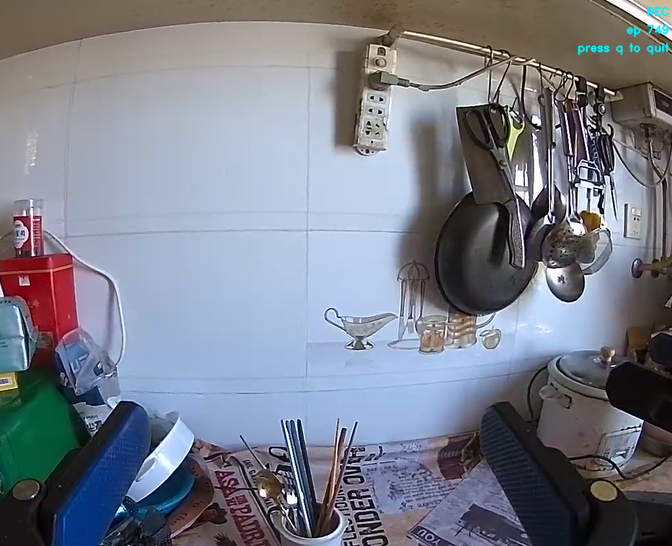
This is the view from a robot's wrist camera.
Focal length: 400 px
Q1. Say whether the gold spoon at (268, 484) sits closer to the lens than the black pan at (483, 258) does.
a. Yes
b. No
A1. a.

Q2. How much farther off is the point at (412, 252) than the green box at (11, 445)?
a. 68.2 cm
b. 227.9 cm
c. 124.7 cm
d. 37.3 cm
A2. d.

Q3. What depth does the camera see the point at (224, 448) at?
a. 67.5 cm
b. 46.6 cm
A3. a.

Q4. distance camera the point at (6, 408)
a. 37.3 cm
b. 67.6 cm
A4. a.

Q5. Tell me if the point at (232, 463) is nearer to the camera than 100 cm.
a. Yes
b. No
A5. a.

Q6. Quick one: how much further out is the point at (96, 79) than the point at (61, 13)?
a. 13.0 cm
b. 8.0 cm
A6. a.

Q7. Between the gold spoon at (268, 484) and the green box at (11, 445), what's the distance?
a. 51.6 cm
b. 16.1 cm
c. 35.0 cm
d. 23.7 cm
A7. c.

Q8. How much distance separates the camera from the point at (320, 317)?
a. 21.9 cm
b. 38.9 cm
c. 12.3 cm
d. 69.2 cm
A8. d.

